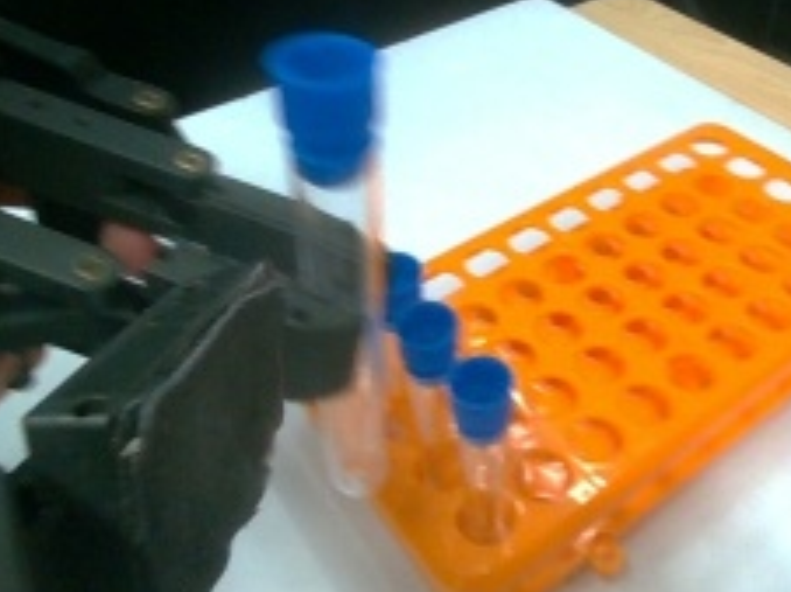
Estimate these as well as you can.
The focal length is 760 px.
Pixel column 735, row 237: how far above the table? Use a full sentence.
Pixel column 735, row 237 is 4.6 centimeters above the table.
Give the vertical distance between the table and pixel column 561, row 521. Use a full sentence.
Measured up from the table, pixel column 561, row 521 is at 4.7 centimeters.
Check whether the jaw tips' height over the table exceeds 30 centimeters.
No.
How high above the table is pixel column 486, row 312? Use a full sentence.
Measured up from the table, pixel column 486, row 312 is at 4.6 centimeters.
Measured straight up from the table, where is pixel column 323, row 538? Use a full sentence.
Relative to the table, the height of pixel column 323, row 538 is 0.0 centimeters.
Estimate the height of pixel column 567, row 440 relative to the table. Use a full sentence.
Pixel column 567, row 440 is 4.8 centimeters above the table.
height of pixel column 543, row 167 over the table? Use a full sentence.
Pixel column 543, row 167 is 0.0 centimeters above the table.
